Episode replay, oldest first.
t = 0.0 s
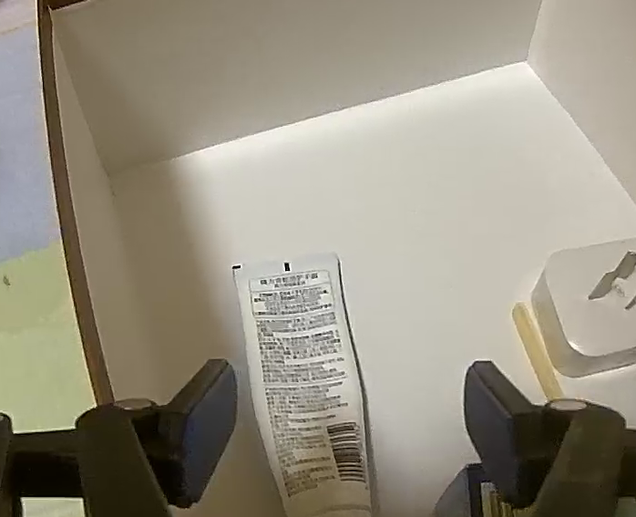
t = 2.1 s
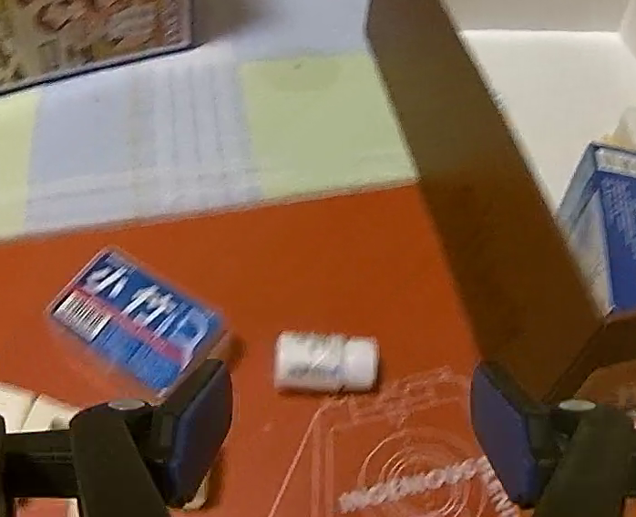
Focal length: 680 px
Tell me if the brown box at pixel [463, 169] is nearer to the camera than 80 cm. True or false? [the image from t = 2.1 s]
True.
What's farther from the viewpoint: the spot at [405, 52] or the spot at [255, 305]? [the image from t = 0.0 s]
The spot at [405, 52].
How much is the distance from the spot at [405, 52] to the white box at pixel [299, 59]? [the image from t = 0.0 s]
Approximately 5.6 cm.
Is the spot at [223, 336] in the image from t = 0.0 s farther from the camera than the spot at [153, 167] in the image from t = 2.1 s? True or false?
False.
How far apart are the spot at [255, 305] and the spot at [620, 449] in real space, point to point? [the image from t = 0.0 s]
Approximately 20.6 cm.
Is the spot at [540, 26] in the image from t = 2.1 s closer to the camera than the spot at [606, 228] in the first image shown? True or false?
False.
